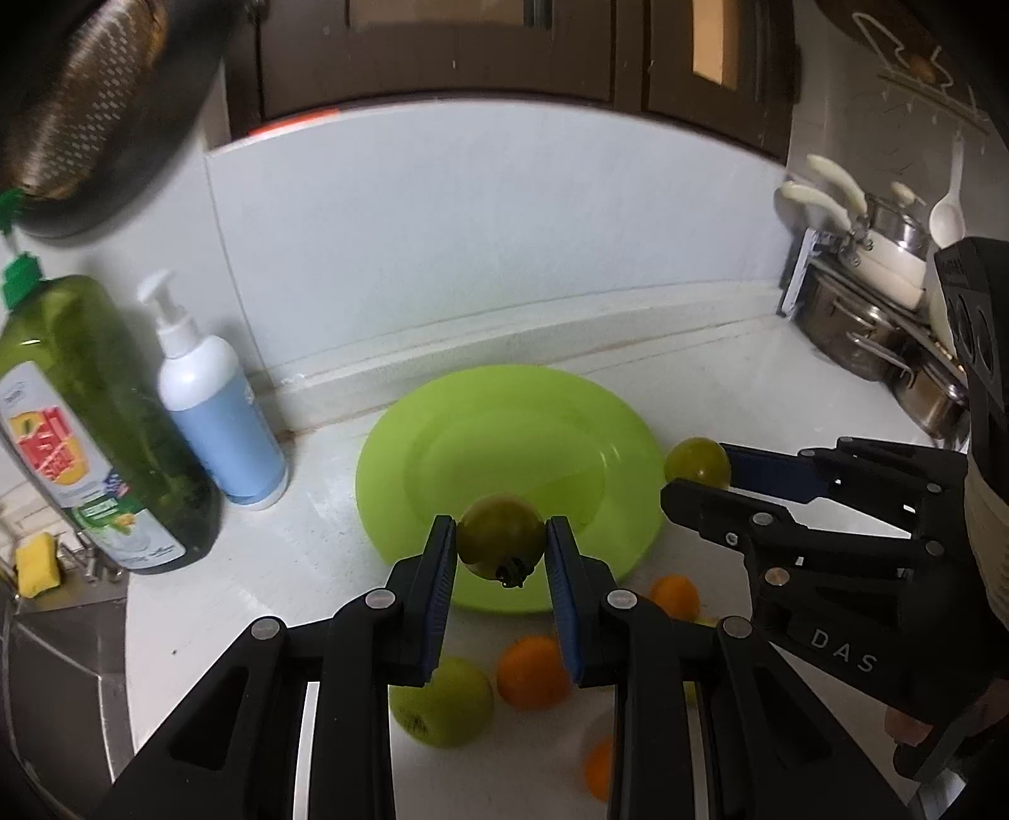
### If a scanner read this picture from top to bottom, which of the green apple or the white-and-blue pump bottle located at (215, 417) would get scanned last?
The green apple

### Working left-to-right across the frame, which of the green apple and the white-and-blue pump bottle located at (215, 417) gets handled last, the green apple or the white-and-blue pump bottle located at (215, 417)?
The green apple

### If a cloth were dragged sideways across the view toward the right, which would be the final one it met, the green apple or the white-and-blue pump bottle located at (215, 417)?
The green apple

